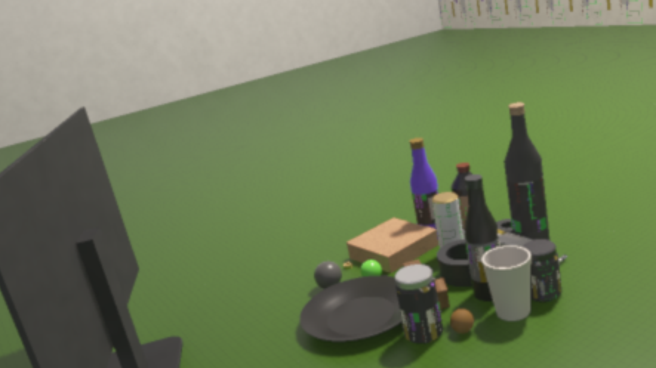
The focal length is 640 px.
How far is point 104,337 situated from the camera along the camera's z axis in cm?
107.9

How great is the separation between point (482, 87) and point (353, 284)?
1742 millimetres

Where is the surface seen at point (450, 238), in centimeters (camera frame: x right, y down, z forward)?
(25.6, 11.4, 130.2)

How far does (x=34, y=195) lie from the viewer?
0.937 meters

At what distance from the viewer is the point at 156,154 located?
9.139 ft

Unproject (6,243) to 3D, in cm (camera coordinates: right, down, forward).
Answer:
(-37.5, 7.0, 81.5)

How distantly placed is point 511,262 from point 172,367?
0.618 m

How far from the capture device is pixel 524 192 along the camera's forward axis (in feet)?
4.070

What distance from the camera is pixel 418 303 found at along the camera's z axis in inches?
40.69

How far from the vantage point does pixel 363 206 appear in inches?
67.71

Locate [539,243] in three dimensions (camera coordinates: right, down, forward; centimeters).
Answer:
(37.6, 10.6, 109.9)

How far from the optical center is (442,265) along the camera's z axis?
1225 millimetres

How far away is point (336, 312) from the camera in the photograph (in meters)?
1.219

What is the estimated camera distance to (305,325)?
1.165m

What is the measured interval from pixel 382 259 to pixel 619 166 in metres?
0.731
